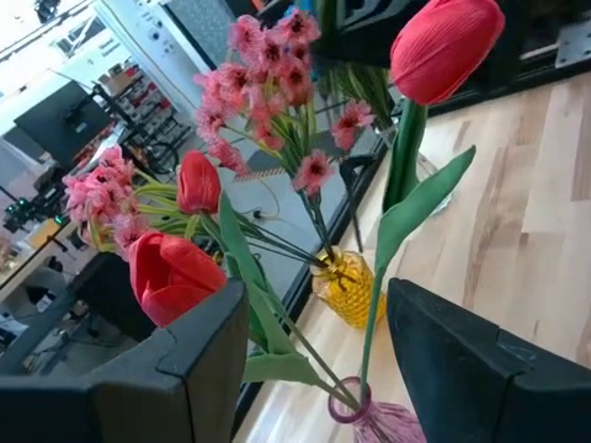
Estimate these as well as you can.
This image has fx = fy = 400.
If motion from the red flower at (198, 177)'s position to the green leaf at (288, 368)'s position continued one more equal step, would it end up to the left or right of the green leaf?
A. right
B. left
A.
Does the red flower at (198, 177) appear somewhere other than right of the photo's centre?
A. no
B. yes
B.
